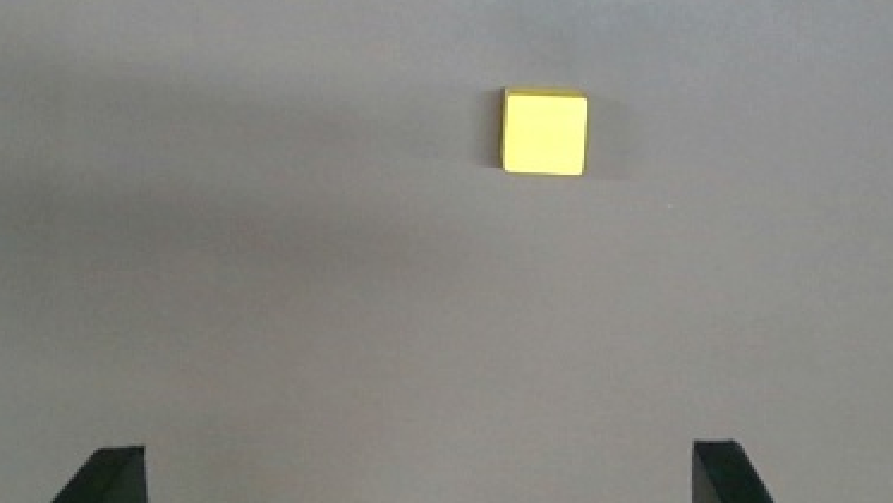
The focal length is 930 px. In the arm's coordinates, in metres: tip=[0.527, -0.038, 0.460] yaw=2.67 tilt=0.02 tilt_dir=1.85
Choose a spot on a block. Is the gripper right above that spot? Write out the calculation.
Block: at (544, 135)
Where the gripper would land: (451, 124)
Offset right in the image ≈ 0.059 m
Offset up in the image ≈ -0.003 m
Image right, in the arm's axes = (cos(yaw), sin(yaw)) = (cos(2.67), sin(2.67)) = (-0.891, 0.454)
Image up, in the arm's axes = (-sin(yaw), cos(yaw)) = (-0.454, -0.891)
Move = offset right × image right + offset up × image up = 0.059 × (-0.891, 0.454) + (-0.003) × (-0.454, -0.891) = (-0.051, 0.029) m
Target = tip + move = (0.527, -0.038) + (-0.051, 0.029) = (0.476, -0.009) m
Distance to move = √((-0.051)² + 0.029²) = 0.059 m
Lined up (within 0.02 m)? 0.059 ≥ 0.02, so no
